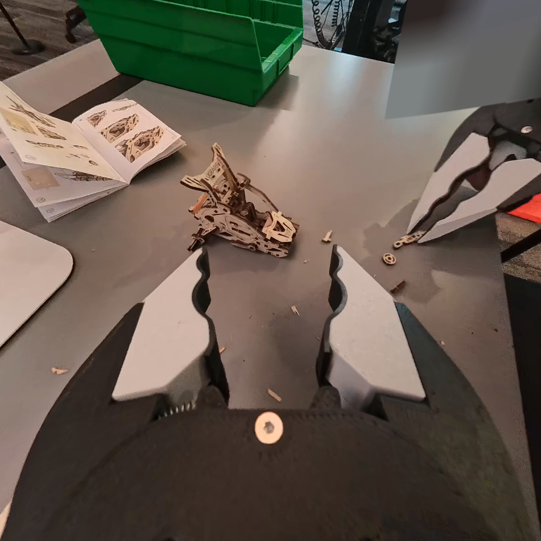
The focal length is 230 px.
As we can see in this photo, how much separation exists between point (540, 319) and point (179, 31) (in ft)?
1.779

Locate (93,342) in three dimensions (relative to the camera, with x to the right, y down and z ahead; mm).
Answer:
(-142, 58, 182)

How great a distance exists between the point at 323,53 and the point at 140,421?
0.687m

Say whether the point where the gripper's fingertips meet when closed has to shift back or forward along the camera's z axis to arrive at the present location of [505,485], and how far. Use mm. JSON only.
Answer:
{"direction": "back", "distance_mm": 107}

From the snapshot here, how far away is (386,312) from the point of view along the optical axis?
8.4 cm

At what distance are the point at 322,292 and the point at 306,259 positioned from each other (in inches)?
1.53

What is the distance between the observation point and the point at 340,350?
70mm

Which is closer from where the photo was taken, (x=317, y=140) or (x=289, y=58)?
(x=317, y=140)

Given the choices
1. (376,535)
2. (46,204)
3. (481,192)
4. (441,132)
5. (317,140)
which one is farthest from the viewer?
(441,132)

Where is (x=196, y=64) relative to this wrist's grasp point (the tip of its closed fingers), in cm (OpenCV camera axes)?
(-11.1, -29.6, 19.1)

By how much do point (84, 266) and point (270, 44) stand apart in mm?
521

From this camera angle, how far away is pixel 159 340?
0.241ft

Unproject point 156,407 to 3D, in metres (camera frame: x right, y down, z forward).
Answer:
(-0.029, 0.034, 0.057)

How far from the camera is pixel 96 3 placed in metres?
0.319

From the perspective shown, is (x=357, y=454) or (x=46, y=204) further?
(x=46, y=204)

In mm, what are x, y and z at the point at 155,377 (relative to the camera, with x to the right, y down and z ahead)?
(-32, 30, 63)

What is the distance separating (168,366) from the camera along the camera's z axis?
0.066m

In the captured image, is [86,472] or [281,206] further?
[281,206]

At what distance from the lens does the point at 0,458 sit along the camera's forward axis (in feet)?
0.474

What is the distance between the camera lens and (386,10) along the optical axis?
205.3 cm

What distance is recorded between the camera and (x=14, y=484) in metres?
0.139

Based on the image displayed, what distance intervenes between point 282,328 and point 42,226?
0.874ft

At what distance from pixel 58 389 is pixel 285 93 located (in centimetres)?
49.3

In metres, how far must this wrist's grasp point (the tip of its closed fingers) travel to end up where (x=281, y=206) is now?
0.130

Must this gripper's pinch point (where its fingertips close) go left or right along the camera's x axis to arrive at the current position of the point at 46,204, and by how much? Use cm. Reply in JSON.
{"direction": "left", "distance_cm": 22.3}

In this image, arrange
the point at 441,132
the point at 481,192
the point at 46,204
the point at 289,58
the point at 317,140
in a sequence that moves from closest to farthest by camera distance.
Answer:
the point at 481,192, the point at 46,204, the point at 317,140, the point at 441,132, the point at 289,58

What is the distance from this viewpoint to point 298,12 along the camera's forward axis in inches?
15.65
